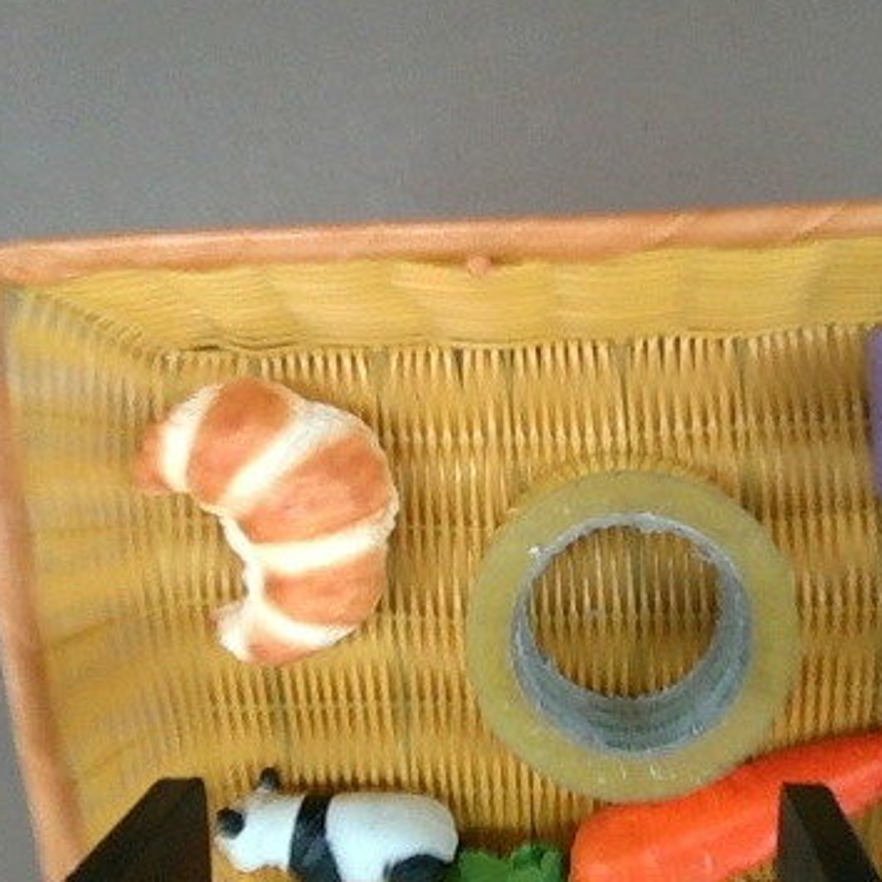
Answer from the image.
[request] Does the gripper overshoot the tape with its fingertips when it advances 8 centimeters in its pointing direction? Return a boolean.
[reply] False
[request] Which lateral direction increases the gripper's distance from the tape?
[reply] Left.
[request] Imagine someone sliding the basket at pixel (521,350) over to the tape. Right or left, in the image?
[reply] Right.
[request] Ignoring left and right, is the tape up or down from the basket at pixel (521,350) in the picture?
[reply] Down.
